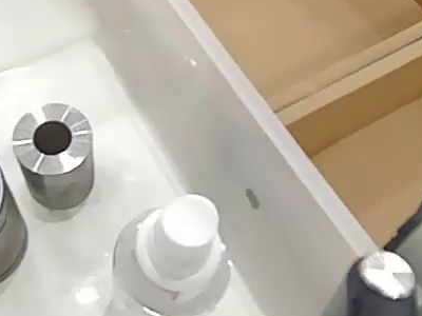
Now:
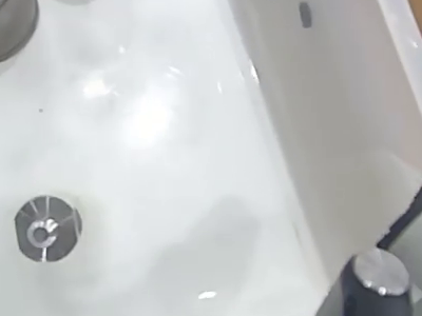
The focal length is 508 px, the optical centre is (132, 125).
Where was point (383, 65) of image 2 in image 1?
[319, 228]
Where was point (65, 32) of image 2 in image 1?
[53, 247]
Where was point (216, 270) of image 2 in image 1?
out of view
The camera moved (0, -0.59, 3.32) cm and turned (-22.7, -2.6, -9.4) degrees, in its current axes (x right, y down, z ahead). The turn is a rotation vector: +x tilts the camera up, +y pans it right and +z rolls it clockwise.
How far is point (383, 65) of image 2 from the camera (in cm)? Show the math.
In image 1: (319, 228)
Lens distortion: too large to triangulate
Depth ~ 15.1 cm
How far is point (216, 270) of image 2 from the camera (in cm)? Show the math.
In image 1: out of view, so can't triangulate
Depth ~ 23.2 cm
